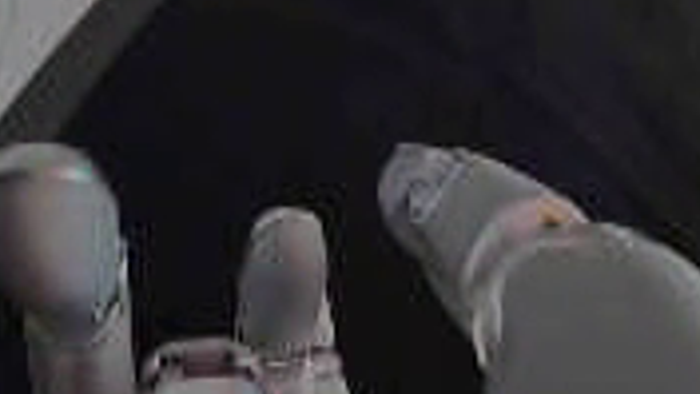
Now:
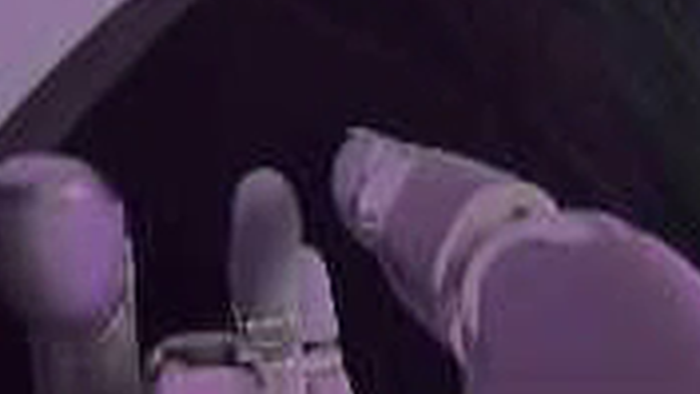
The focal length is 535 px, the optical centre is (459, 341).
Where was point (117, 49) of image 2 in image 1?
[77, 74]
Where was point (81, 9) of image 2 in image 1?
[31, 44]
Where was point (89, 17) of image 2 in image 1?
[40, 50]
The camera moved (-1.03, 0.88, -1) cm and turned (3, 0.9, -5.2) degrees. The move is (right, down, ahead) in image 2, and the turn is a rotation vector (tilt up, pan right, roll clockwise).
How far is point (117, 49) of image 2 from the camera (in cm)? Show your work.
Same point in image 1: (77, 74)
Lens distortion: too large to triangulate
Depth: about 26.8 cm
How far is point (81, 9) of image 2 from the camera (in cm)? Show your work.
Same point in image 1: (31, 44)
Lens distortion: too large to triangulate
Depth: about 19.6 cm
